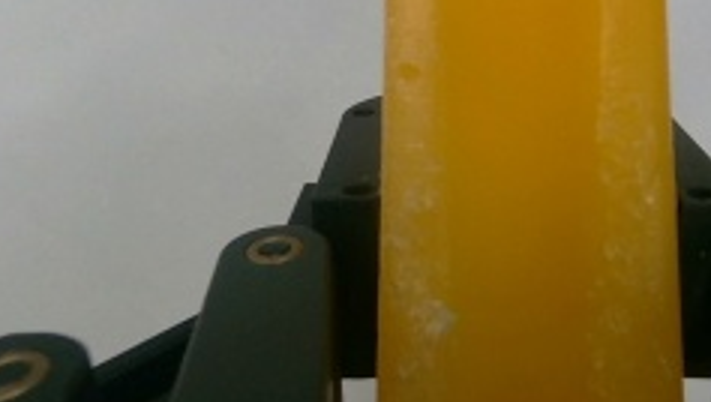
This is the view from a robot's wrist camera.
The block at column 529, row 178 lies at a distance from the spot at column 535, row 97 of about 0.4 inches.
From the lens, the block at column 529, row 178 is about 2.8 inches away.
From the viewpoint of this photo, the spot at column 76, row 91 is 8.0 inches away.
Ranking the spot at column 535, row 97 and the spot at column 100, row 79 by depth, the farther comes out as the spot at column 100, row 79.
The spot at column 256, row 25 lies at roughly 8.1 inches from the camera.
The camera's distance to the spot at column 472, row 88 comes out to 2.9 inches.
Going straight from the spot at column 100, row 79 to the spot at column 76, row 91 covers 0.3 inches.
